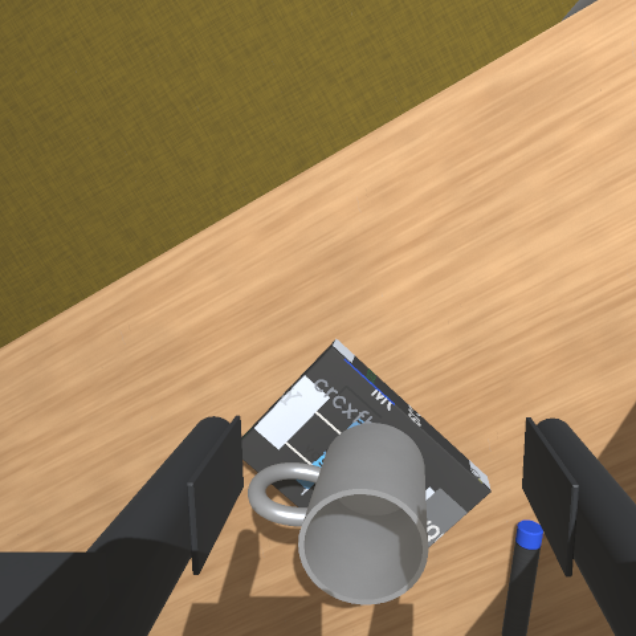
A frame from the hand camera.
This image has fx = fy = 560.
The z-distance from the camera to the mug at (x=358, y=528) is 35 cm.
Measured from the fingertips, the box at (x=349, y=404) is 22 cm away.
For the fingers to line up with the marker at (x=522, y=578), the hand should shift 10 cm right.
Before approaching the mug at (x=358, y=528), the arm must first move 2 cm left and 14 cm down.
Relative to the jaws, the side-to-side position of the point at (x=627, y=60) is 14 cm right.
